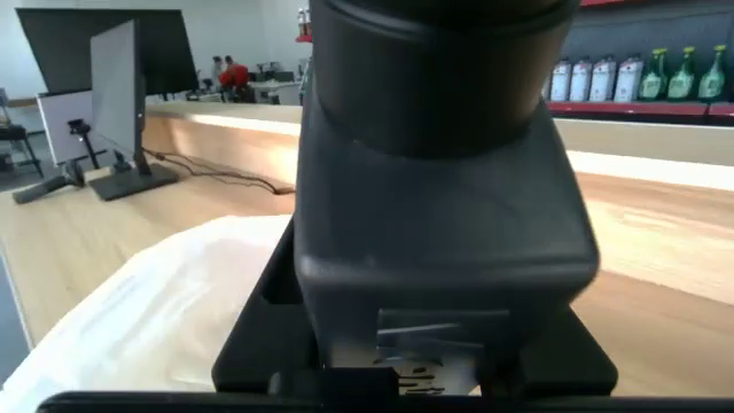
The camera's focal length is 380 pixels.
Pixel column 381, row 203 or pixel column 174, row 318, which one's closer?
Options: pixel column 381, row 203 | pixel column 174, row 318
pixel column 381, row 203

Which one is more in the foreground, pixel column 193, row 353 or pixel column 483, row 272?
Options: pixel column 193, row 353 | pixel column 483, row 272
pixel column 483, row 272

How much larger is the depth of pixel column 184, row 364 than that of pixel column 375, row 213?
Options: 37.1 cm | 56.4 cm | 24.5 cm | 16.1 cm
24.5 cm

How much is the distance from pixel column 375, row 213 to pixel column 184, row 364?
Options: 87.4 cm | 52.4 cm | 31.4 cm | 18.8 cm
31.4 cm

